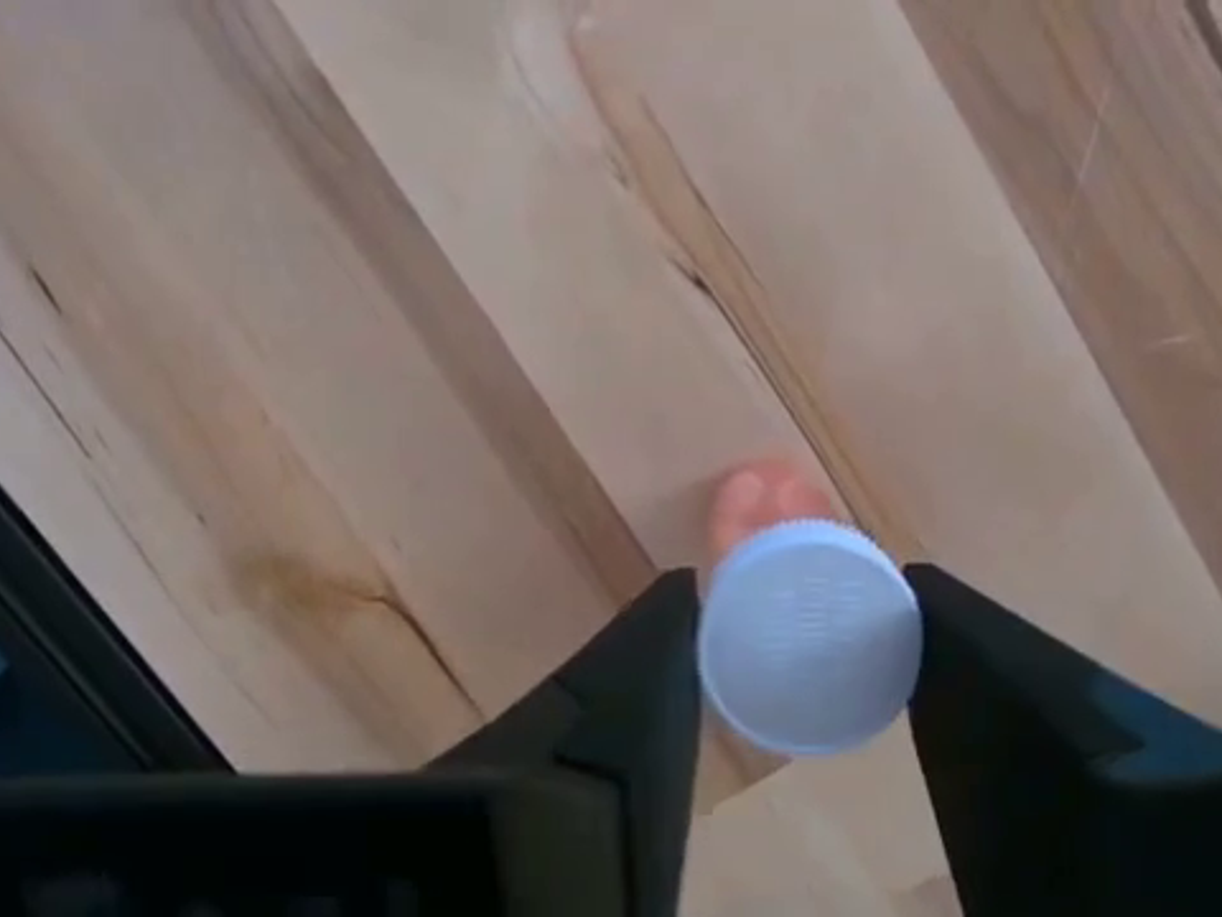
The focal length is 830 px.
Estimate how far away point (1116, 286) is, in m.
0.14
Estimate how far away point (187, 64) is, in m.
0.14
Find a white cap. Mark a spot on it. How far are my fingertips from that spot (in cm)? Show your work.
Where the fingertips would meet: pixel (810, 600), depth ≈ 10.9 cm
White cap: pixel (810, 620), depth ≈ 9.1 cm
Forward = object depth - fingertip depth = 9.1 - 10.9 = -1.8 cm
Right of the fingertips ≈ -0.2 cm
Down from the fingertips ≈ -0.1 cm
Straight-line distance = sqrt(forward^2 + right^2 + down^2) = sqrt((-1.8)^2 + (-0.2)^2 + (-0.1)^2) = 1.8 cm
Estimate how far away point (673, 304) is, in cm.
14.2
